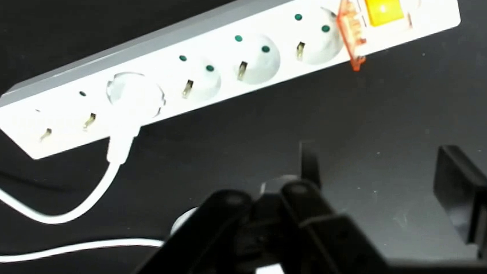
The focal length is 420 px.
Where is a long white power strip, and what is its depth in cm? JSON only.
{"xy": [374, 1], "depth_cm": 23.4}
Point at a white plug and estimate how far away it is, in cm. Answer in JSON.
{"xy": [134, 92], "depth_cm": 28.8}
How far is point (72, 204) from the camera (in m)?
0.41
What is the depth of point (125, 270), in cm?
48.9
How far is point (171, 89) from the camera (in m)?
0.29
